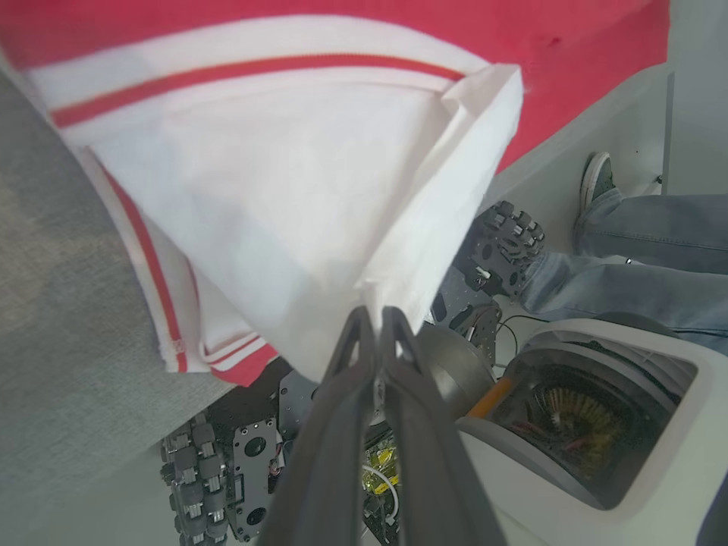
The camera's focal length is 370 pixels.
**Which is further off, the spot at (636, 140) or the spot at (45, 45)?**
the spot at (636, 140)

**What's farther from the viewpoint: the spot at (538, 54) or the white sleeve at (296, 212)?**
the spot at (538, 54)

**I want the one farther from the camera, the spot at (626, 67) or the spot at (245, 206).**
the spot at (626, 67)

**The spot at (226, 27) closer than 3.2 inches to the lens? True or false?**
false

